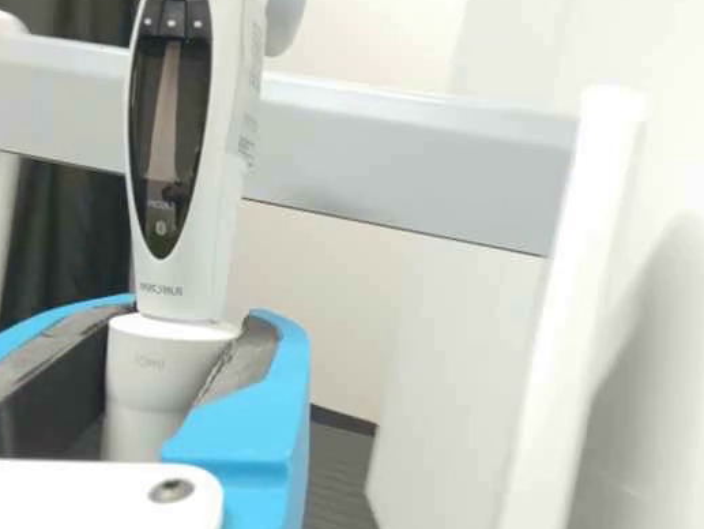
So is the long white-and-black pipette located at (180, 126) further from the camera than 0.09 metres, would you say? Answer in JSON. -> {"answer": true}
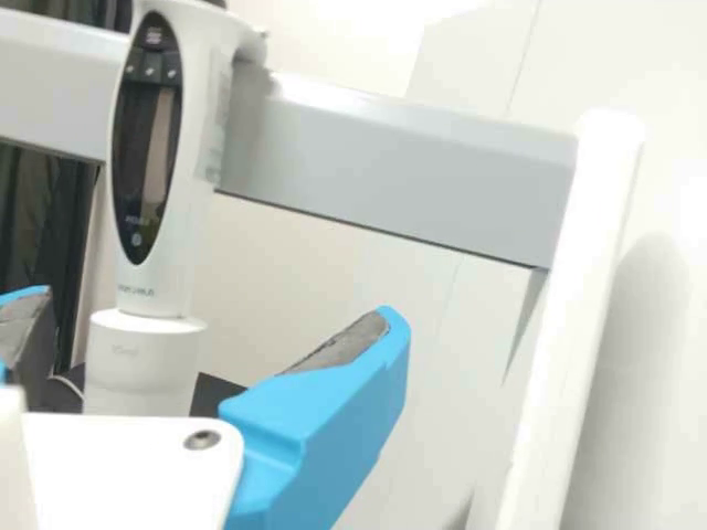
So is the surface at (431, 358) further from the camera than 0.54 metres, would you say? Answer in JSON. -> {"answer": false}
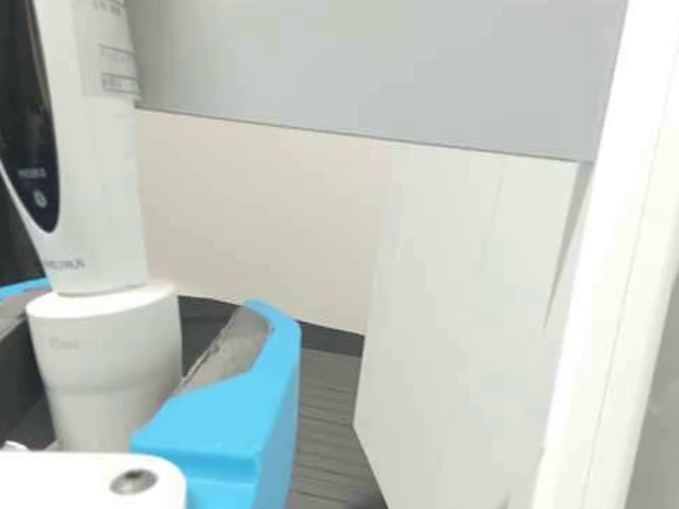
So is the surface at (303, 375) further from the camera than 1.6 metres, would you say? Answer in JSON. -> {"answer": false}
